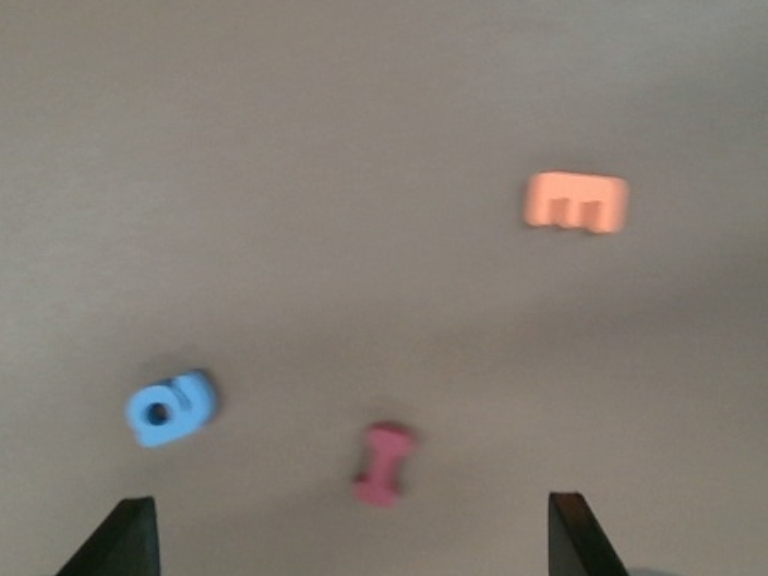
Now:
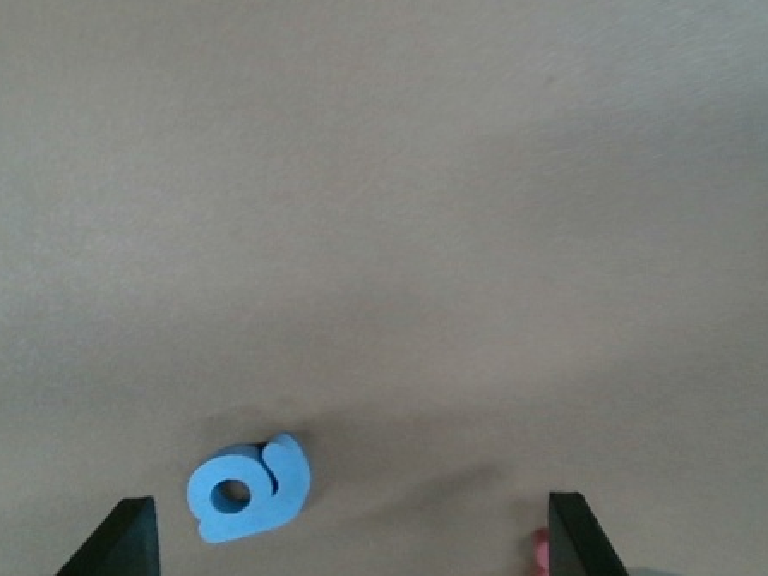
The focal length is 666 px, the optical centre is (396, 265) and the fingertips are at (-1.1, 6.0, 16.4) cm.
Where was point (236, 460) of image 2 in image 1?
[159, 389]
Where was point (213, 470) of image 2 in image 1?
[143, 397]
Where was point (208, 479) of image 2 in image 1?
[140, 403]
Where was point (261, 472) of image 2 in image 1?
[178, 396]
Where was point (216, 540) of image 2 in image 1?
[149, 445]
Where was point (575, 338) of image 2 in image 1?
[377, 285]
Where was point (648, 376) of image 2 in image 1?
[429, 310]
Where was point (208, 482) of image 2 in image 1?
[140, 405]
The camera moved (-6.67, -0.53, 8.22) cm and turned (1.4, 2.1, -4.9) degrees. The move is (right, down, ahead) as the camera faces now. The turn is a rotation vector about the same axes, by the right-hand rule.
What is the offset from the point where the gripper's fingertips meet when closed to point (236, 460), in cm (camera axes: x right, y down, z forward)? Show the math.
Same point in image 1: (159, 389)
Lens distortion: small
Corrected for the turn = (159, 389) rotated by (-1.4, -2.1, 4.9) degrees = (119, 386)
Shift in x = 119 - 236 = -117 px
Pixels from centre = 119 - 396 = -277 px
Depth = (focal length * move right - pixels from centre * move ahead) / shift = (666 * (-6.67) - (-277) * 8.22) / (-117) = (-4442.22 - (-2276.94)) / (-117) = -2165.28 / (-117) = 18.5 cm
Right of the camera = (x - centre x) * depth / focal length = (236 - 396) * 18.5 / 666 = -4.4 cm
Down from the camera = (y - centre y) * depth / focal length = (460 - 265) * 18.5 / 666 = 5.4 cm
Offset = (right, down, depth) - fingertips = (-4.4, 5.4, 18.5) - (-1.1, 6.0, 16.4) = (-3.3, -0.6, 2.1) cm
Between the fingers? no
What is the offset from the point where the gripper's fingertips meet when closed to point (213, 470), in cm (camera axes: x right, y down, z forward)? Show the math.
Same point in image 1: (143, 397)
Lens distortion: small
Corrected for the turn = (143, 397) rotated by (-1.4, -2.1, 4.9) degrees = (102, 392)
Shift in x = 102 - 213 = -111 px
Pixels from centre = 102 - 396 = -294 px
Depth = (focal length * move right - pixels from centre * move ahead) / shift = (666 * (-6.67) - (-294) * 8.22) / (-111) = (-4442.22 - (-2416.68)) / (-111) = -2025.54 / (-111) = 18.2 cm
Right of the camera = (x - centre x) * depth / focal length = (213 - 396) * 18.2 / 666 = -5.0 cm
Down from the camera = (y - centre y) * depth / focal length = (470 - 265) * 18.2 / 666 = 5.6 cm
Offset = (right, down, depth) - fingertips = (-5.0, 5.6, 18.2) - (-1.1, 6.0, 16.4) = (-3.9, -0.4, 1.8) cm
Between the fingers? no
